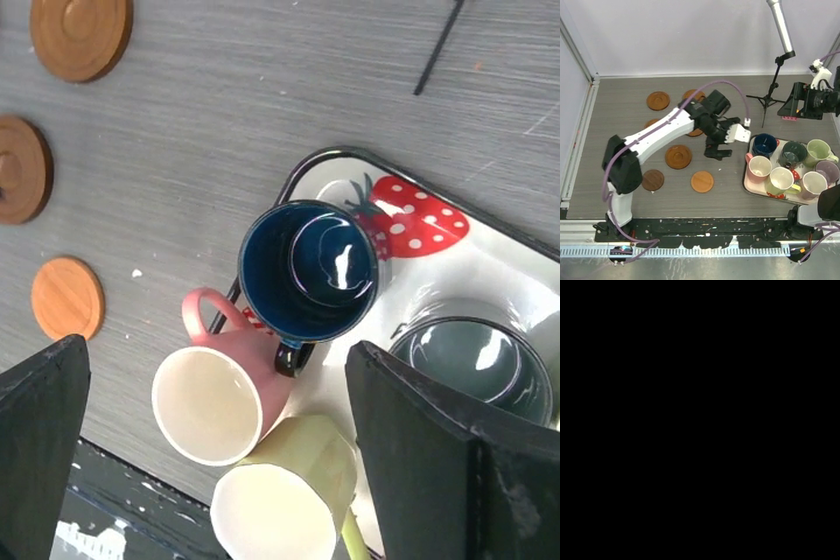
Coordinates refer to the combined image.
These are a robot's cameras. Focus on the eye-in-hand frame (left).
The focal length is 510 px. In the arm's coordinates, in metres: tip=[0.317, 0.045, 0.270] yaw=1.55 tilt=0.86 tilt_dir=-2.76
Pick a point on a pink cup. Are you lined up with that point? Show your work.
Pink cup: pixel (217, 398)
Where the gripper would land if it went straight down: (359, 278)
Gap right in the picture ≈ -0.079 m
Gap up in the picture ≈ -0.079 m
Picture right, in the arm's axes = (cos(yaw), sin(yaw)) = (cos(1.55), sin(1.55)) = (0.021, 1.000)
Picture up, in the arm's axes = (-sin(yaw), cos(yaw)) = (-1.000, 0.021)
Move = gap right × picture right + gap up × picture up = -0.079 × (0.021, 1.000) + (-0.079) × (-1.000, 0.021) = (0.077, -0.081) m
New position = tip + move = (0.317, 0.045) + (0.077, -0.081) = (0.394, -0.036) m
Length of the move = √(0.077² + (-0.081)²) = 0.112 m
Lined up (within 0.02 m)? 0.112 ≥ 0.02, so no
